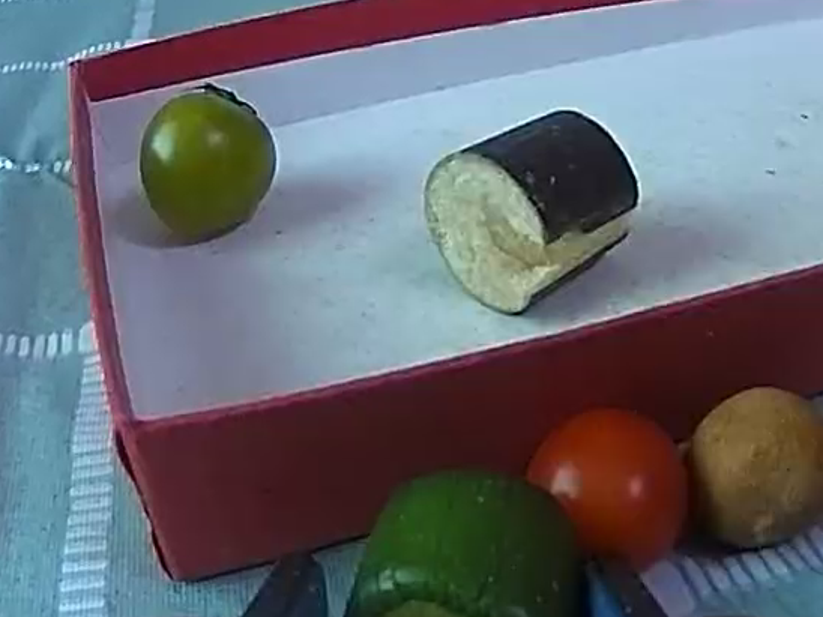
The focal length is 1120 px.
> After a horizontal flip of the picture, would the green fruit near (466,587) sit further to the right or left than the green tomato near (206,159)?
Left.
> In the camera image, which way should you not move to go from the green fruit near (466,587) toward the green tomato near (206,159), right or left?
Right.
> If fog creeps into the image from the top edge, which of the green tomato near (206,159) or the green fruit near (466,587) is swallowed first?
The green tomato.
